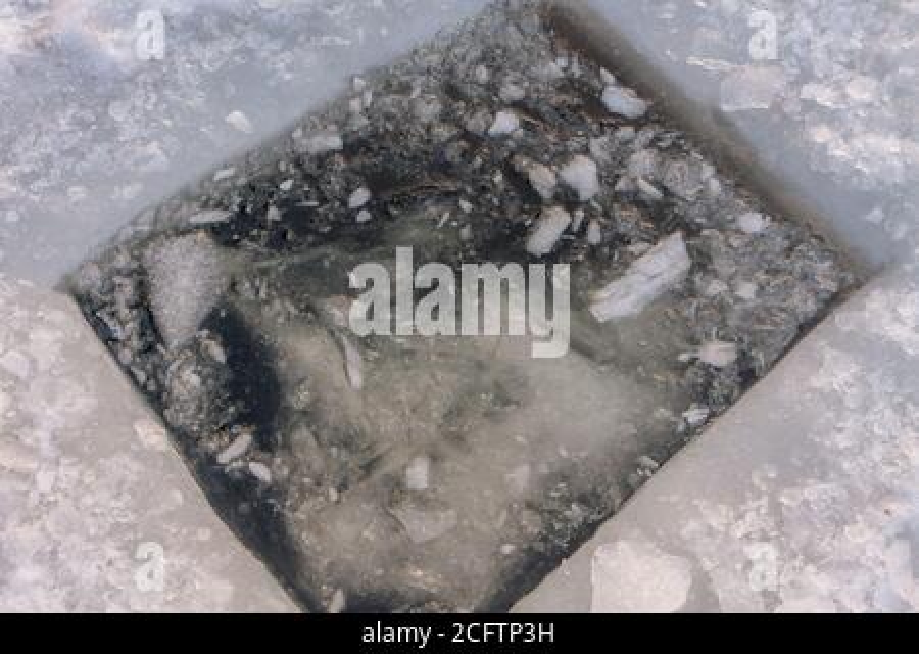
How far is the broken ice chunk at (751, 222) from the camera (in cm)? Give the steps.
Opposite edges: (736, 222), (769, 222)
Physical size ≈ 5.9 cm
Apparent size = 769 − 736 = 33 px
Focal length ≈ 930 px
Distance from the camera = focal length × physical size / apparent size = 930 × 5.9 / 33 = 166.3 cm
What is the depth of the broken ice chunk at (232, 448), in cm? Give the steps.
Opposite edges: (219, 463), (251, 434)
Physical size ≈ 7.1 cm
Apparent size = √((251 − 219)² + (463 − 434)²) = 43 px
Distance from the camera = focal length × physical size / apparent size = 930 × 7.1 / 43 = 153.6 cm
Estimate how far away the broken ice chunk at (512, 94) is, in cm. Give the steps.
Opposite edges: (498, 92), (526, 92)
Physical size ≈ 5.3 cm
Apparent size = 526 − 498 = 28 px
Distance from the camera = focal length × physical size / apparent size = 930 × 5.3 / 28 = 176.0 cm
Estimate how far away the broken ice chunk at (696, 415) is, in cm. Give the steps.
Opposite edges: (687, 425), (707, 406)
Physical size ≈ 4.5 cm
Apparent size = √((707 − 687)² + (425 − 406)²) = 28 px
Distance from the camera = focal length × physical size / apparent size = 930 × 4.5 / 28 = 149.5 cm
